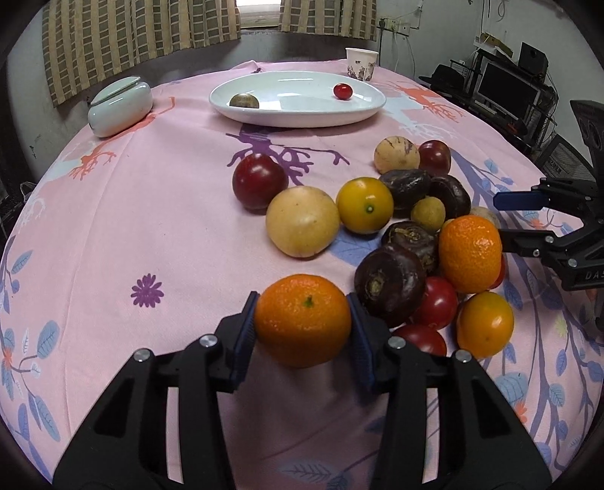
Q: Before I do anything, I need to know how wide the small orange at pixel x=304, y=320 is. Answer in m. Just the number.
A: 0.043
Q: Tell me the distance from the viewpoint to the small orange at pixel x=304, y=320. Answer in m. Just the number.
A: 0.088
